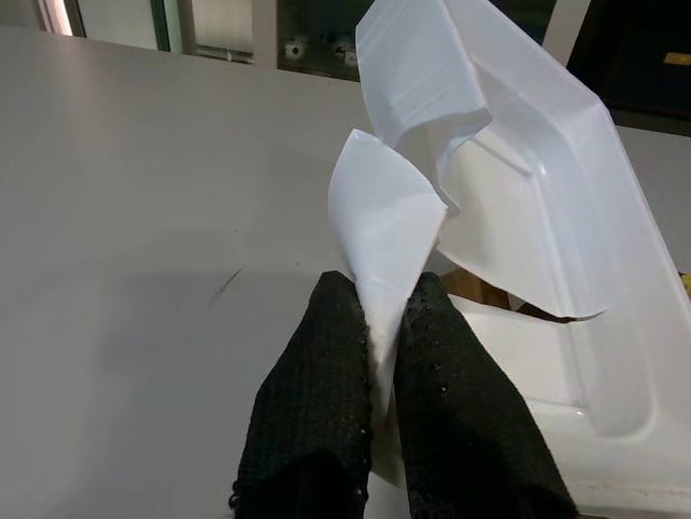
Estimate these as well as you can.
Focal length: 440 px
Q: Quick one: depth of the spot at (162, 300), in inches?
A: 8.4 in
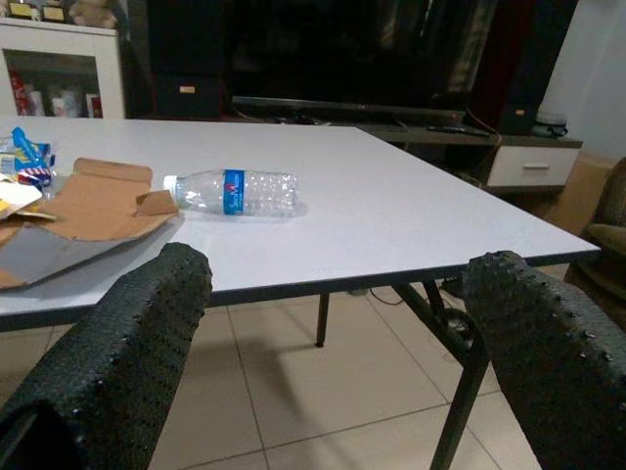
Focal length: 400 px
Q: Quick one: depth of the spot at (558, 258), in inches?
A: 18.6 in
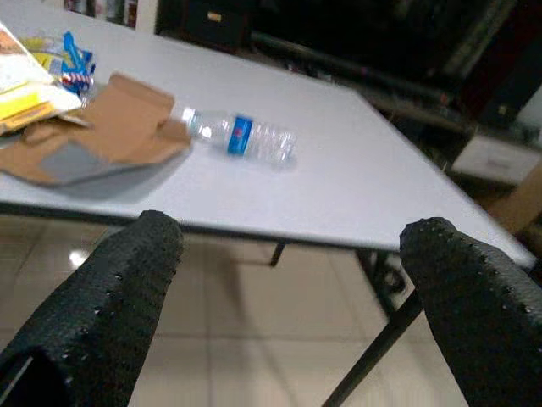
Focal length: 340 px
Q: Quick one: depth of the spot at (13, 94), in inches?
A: 13.7 in
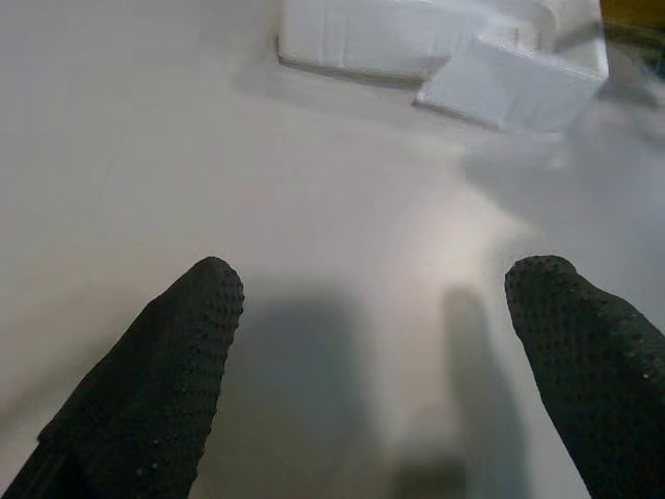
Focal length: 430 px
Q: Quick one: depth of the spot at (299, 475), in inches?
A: 3.8 in
